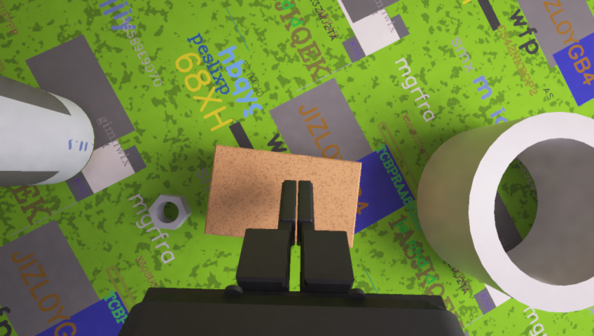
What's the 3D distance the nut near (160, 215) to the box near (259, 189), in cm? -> around 6.9 centimeters
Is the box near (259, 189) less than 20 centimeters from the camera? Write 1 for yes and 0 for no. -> 1
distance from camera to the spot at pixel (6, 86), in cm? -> around 11.2 centimeters
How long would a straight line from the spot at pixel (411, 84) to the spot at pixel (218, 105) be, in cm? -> around 13.0 centimeters
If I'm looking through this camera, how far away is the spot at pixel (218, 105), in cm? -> around 16.9 centimeters
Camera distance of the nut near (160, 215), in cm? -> around 16.0 centimeters
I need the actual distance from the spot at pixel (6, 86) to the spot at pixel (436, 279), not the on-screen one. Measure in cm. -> around 25.4 centimeters
